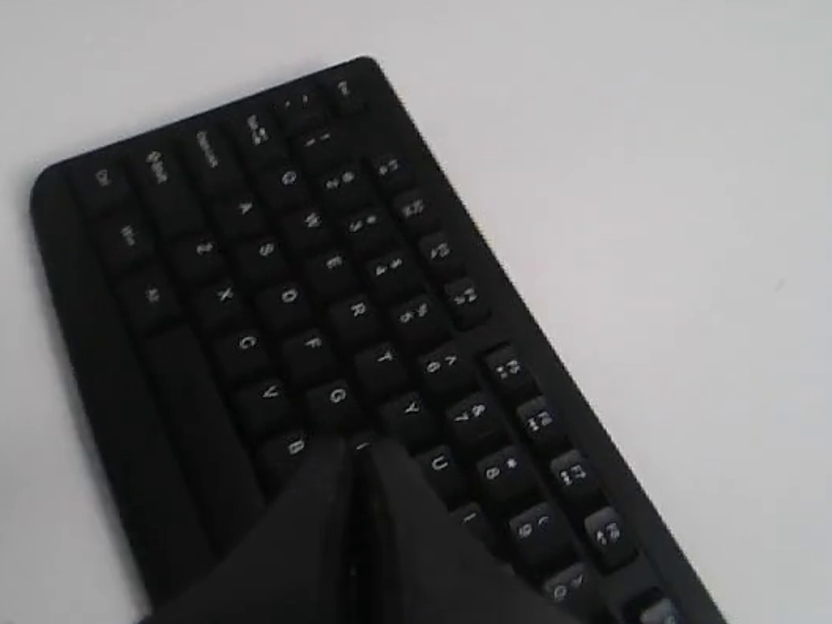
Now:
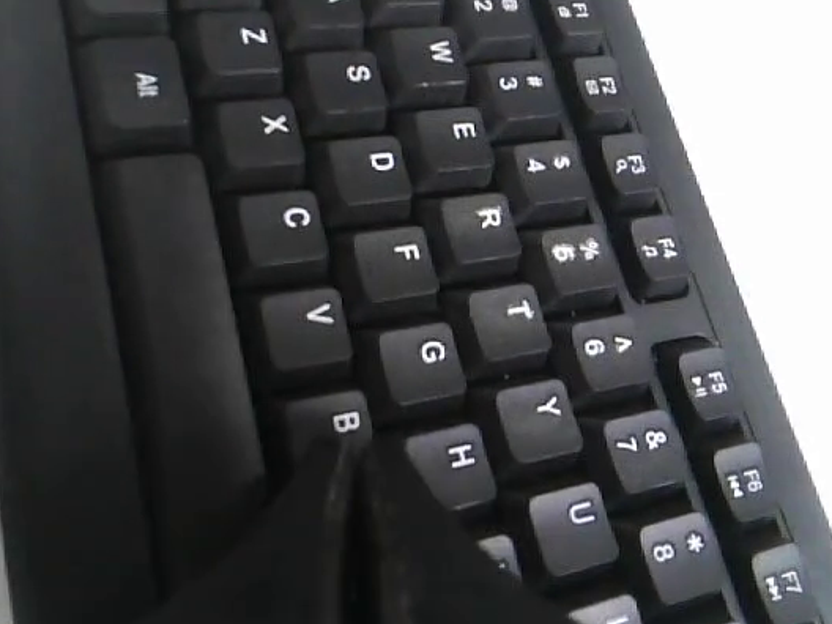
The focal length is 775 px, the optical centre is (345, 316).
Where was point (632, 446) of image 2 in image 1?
[465, 417]
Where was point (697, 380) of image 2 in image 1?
[500, 369]
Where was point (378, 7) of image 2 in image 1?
[270, 207]
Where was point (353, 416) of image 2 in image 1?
[300, 442]
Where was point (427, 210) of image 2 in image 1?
[321, 316]
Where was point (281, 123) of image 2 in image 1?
[228, 292]
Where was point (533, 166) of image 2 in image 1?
[379, 270]
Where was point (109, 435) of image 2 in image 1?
[176, 483]
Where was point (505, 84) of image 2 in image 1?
[354, 227]
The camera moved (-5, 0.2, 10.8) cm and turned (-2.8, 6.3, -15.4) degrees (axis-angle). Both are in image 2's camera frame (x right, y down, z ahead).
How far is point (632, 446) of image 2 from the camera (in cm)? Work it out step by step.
Same point in image 1: (465, 417)
Lens distortion: small
Corrected for the turn = (465, 417) rotated by (2.8, -6.3, 15.4) degrees = (354, 395)
Disparity in x = 354 - 632 = -278 px
Pixels from centre = 354 - 345 = 9 px
Depth = (focal length · move right - pixels from centre · move ahead) / disparity = (775 · (-5) - 9 · 10.8) / (-278) = (-3875 - 97.2) / (-278) = -3972.2 / (-278) = 14.3 cm
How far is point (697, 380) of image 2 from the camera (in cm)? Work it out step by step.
Same point in image 1: (500, 369)
Lens distortion: small
Corrected for the turn = (500, 369) rotated by (2.8, -6.3, 15.4) degrees = (399, 358)
Disparity in x = 399 - 697 = -298 px
Pixels from centre = 399 - 345 = 54 px
Depth = (focal length · move right - pixels from centre · move ahead) / disparity = (775 · (-5) - 54 · 10.8) / (-298) = (-3875 - 583.2) / (-298) = -4458.2 / (-298) = 15.0 cm
